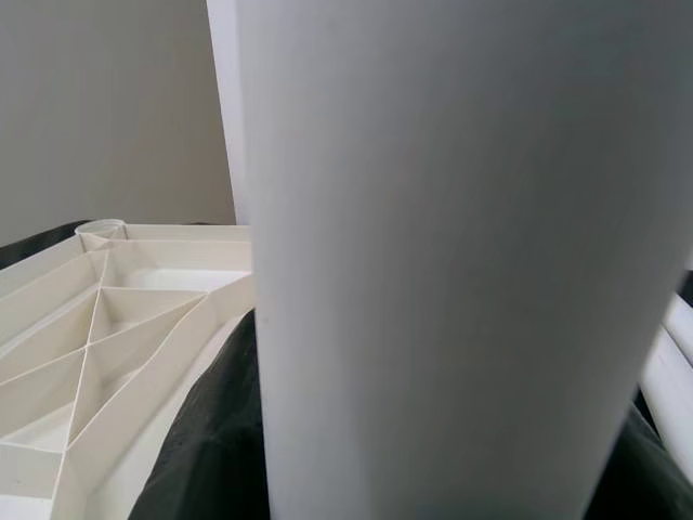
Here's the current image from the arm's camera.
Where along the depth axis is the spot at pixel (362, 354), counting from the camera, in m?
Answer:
I'd estimate 0.055 m.
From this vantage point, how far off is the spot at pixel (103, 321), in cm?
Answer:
The depth is 32.2 cm.
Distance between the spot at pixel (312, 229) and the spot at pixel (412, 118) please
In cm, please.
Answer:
roughly 1.7 cm
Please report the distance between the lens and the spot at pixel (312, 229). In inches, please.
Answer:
2.1 in, roughly.
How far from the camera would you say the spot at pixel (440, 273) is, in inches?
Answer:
It's roughly 2.0 in from the lens.
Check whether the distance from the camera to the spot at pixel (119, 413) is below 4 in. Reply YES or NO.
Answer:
NO
